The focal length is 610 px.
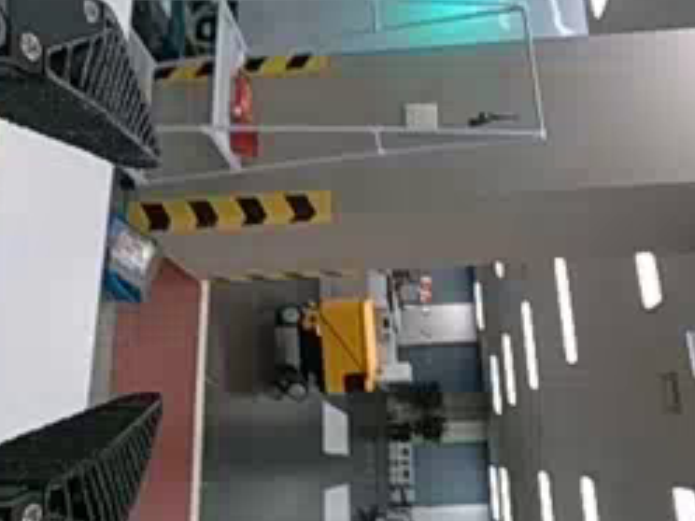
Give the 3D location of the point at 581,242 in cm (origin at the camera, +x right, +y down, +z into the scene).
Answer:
(104.9, -8.1, 266.4)

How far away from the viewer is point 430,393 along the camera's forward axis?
45.478 ft

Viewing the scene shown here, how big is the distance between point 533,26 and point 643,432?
10.539 feet

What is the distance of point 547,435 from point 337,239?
20.246 feet

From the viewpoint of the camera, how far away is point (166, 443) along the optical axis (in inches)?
110.54

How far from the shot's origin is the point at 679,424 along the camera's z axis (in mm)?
3622

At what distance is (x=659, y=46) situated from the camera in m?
2.313

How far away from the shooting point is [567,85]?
231.1cm

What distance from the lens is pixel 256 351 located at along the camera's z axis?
4.259 m

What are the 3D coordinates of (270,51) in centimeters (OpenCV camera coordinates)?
(-31.1, -85.6, 254.3)

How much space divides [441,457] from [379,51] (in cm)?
1250.2

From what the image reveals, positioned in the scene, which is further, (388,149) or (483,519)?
(483,519)

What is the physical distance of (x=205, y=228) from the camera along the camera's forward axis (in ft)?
7.937

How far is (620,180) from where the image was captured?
2155 millimetres

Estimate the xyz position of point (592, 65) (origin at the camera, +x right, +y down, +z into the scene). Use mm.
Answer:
(955, -757, 2325)

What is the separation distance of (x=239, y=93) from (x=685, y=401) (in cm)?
313.4

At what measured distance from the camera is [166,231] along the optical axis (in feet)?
7.967

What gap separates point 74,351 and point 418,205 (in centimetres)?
180.6

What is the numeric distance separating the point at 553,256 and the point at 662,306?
4.968 feet

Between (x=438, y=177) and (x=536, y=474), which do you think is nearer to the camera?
(x=438, y=177)

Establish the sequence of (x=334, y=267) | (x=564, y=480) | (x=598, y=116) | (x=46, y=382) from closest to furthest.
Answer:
(x=46, y=382) < (x=598, y=116) < (x=334, y=267) < (x=564, y=480)

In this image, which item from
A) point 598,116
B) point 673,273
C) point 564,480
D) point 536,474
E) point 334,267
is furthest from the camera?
point 536,474

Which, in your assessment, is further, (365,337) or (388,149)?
(365,337)
